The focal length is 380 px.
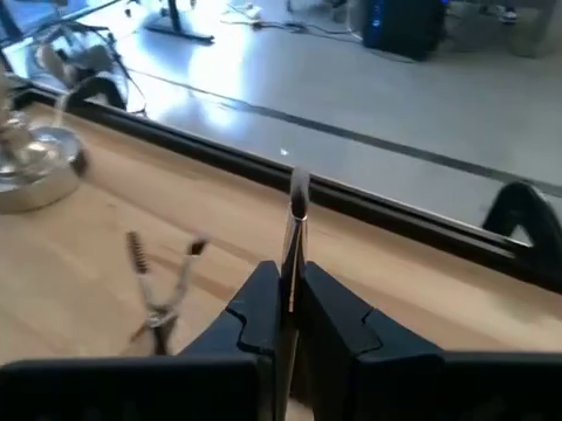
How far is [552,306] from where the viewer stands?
299 mm

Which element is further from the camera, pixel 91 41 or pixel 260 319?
pixel 91 41

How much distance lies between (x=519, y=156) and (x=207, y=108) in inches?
65.98

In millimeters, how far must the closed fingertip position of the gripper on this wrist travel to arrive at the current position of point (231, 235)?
260

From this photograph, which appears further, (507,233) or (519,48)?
(519,48)

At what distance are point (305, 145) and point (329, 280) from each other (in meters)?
1.931

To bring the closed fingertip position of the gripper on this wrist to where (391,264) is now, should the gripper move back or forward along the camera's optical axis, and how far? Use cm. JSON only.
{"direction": "forward", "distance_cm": 22.4}

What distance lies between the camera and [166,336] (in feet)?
0.951

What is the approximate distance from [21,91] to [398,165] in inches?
62.46

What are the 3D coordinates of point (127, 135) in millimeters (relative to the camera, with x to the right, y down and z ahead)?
(-208, -102, 498)

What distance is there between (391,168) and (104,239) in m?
1.615

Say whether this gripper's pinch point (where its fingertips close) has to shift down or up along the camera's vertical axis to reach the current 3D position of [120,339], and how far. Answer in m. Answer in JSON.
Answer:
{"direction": "down", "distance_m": 0.083}

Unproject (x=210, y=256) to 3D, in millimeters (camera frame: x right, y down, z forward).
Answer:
(-66, 43, 347)

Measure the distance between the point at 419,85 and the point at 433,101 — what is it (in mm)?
184

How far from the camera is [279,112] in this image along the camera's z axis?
2.216 m

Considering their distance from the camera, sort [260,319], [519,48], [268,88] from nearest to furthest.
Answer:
1. [260,319]
2. [268,88]
3. [519,48]

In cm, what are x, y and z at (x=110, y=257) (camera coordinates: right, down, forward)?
(-16.2, 4.5, 34.9)

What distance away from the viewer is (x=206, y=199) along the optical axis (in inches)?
15.84

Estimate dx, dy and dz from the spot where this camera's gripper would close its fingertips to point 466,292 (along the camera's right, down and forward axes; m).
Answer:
(0.144, 0.047, 0.201)

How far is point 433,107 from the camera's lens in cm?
218.3

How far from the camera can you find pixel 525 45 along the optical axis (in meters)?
2.592

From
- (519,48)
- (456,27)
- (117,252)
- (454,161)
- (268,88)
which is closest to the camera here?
(117,252)

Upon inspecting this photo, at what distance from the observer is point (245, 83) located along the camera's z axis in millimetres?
2490

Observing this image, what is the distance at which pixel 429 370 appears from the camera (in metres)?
0.040

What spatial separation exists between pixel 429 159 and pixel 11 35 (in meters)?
3.138

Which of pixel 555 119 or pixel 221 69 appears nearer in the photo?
pixel 555 119

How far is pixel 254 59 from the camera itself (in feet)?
9.031
